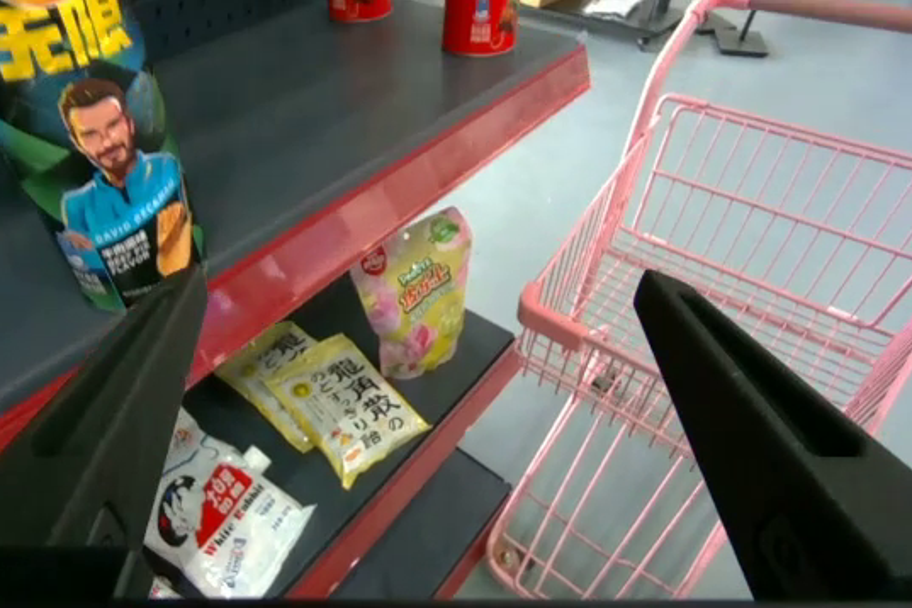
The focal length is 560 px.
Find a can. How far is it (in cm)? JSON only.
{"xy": [41, 53], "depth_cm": 19.6}
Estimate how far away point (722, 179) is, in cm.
194.1
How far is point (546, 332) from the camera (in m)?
0.557
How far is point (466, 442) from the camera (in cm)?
120.9
